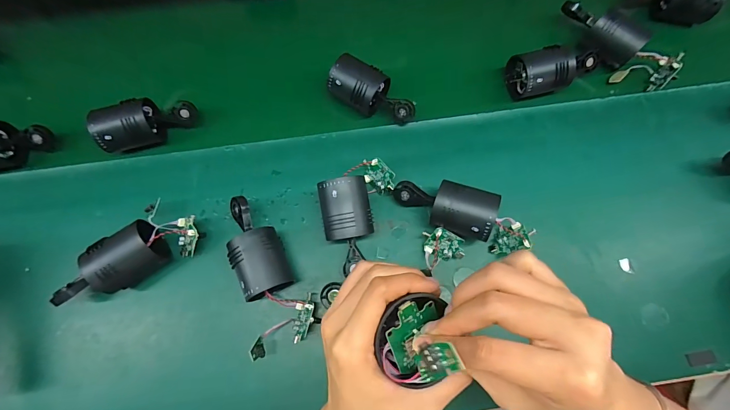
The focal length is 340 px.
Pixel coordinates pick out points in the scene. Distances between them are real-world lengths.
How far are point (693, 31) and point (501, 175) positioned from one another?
3.895 ft

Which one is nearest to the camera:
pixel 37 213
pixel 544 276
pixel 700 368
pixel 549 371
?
pixel 549 371

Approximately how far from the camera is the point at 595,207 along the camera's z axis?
0.424m

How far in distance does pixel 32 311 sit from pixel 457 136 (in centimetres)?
56.5

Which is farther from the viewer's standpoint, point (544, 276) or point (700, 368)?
point (700, 368)

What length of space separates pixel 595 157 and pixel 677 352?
0.239 metres

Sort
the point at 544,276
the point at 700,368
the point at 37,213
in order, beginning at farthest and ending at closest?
the point at 37,213 > the point at 700,368 > the point at 544,276

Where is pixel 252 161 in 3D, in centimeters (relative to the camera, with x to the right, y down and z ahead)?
(-14.5, -5.6, 43.9)

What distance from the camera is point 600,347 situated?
15.5cm

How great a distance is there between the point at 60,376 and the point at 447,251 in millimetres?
449

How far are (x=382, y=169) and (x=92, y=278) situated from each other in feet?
1.062

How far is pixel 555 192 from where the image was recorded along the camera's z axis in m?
0.430

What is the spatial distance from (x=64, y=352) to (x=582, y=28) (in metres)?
0.772

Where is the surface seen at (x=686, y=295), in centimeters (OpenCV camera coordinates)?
(37.0, 10.5, 39.3)

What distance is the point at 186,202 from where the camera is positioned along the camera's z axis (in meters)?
0.419

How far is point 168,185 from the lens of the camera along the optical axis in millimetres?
425

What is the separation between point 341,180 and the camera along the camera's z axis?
0.364 metres

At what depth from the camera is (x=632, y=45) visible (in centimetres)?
44.5

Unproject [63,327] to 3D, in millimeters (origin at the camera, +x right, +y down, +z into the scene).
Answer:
(-339, 138, 383)

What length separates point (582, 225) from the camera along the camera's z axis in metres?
0.416

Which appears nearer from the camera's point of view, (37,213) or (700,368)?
(700,368)

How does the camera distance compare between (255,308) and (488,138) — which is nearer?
(255,308)

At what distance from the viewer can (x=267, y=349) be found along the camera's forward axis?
1.225 feet
